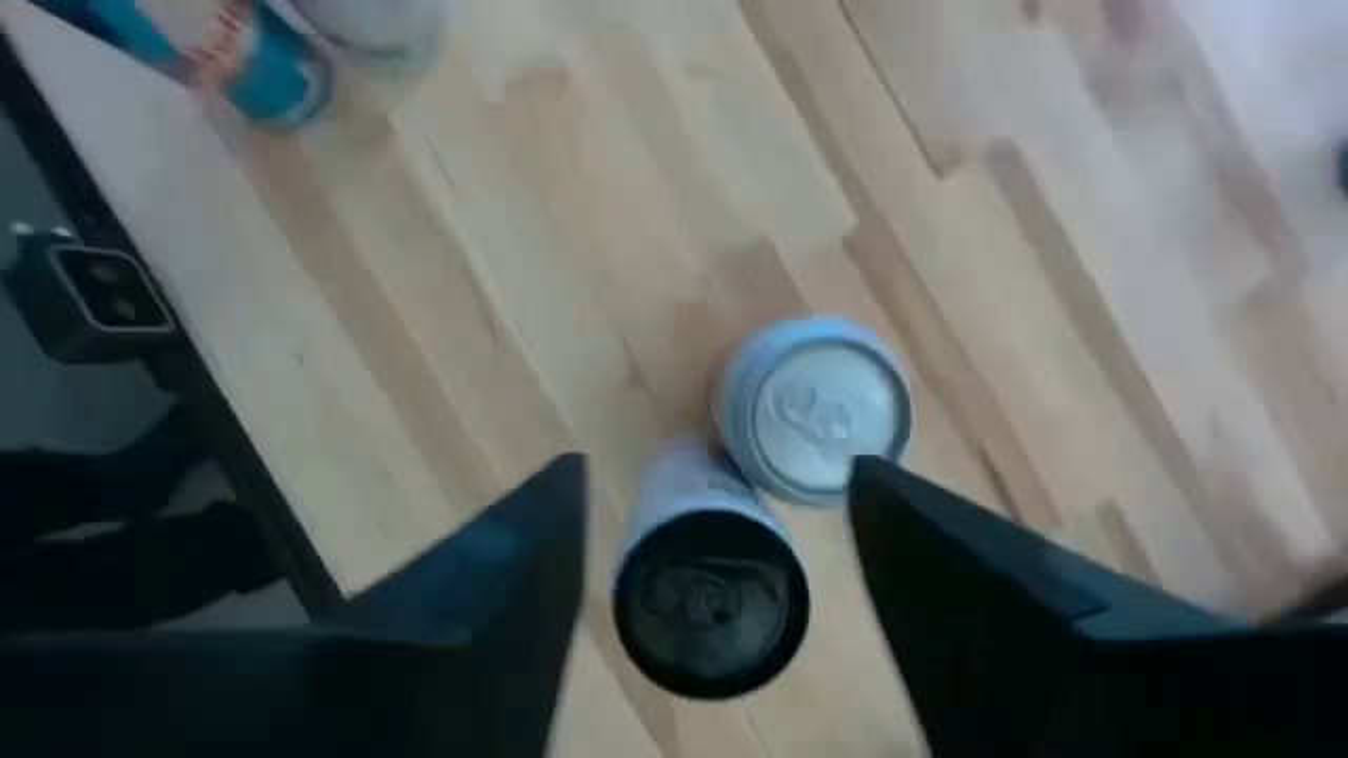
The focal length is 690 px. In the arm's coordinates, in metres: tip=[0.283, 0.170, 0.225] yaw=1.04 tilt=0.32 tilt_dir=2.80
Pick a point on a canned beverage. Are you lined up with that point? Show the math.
Canned beverage: pixel (811, 407)
Where the gripper would land: (725, 412)
Error right in the picture ≈ 0.028 m
Error up in the picture ≈ 0.002 m
Picture right, in the arm's axes = (cos(yaw), sin(yaw)) = (cos(1.04), sin(1.04)) = (0.506, 0.862)
Picture up, in the arm's axes = (-sin(yaw), cos(yaw)) = (-0.862, 0.506)
Move = error right × picture right + error up × picture up = 0.028 × (0.506, 0.862) + 0.002 × (-0.862, 0.506) = (0.012, 0.025) m
Goal = tip + move = (0.283, 0.170) + (0.012, 0.025) = (0.295, 0.195) m
Distance to move = √(0.012² + 0.025²) = 0.028 m
Lined up (within 0.02 m)? 0.028 ≥ 0.02, so no
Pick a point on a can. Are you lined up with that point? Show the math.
Can: pixel (217, 43)
Where the gripper would land: (725, 412)
Error right in the picture ≈ -0.190 m
Error up in the picture ≈ 0.136 m
Picture right, in the arm's axes = (cos(yaw), sin(yaw)) = (cos(1.04), sin(1.04)) = (0.506, 0.862)
Picture up, in the arm's axes = (-sin(yaw), cos(yaw)) = (-0.862, 0.506)
Move = error right × picture right + error up × picture up = -0.190 × (0.506, 0.862) + 0.136 × (-0.862, 0.506) = (-0.213, -0.095) m
Goal = tip + move = (0.283, 0.170) + (-0.213, -0.095) = (0.070, 0.075) m
Distance to move = √((-0.213)² + (-0.095)²) = 0.233 m
Lined up (within 0.02 m)? 0.233 ≥ 0.02, so no
